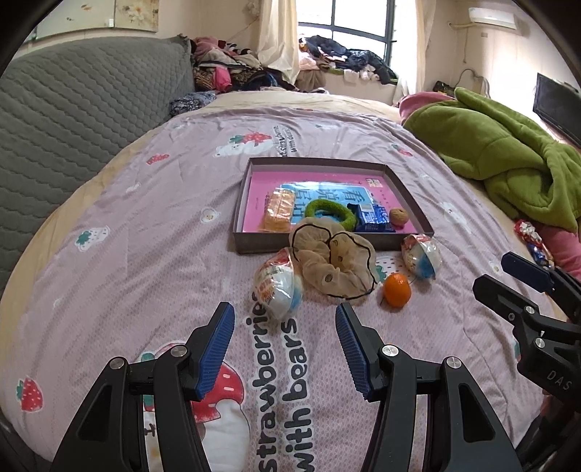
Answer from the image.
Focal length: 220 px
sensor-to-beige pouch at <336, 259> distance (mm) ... 253
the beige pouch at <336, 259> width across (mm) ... 73
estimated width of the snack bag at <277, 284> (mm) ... 44
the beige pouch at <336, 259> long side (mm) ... 108
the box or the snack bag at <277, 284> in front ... snack bag
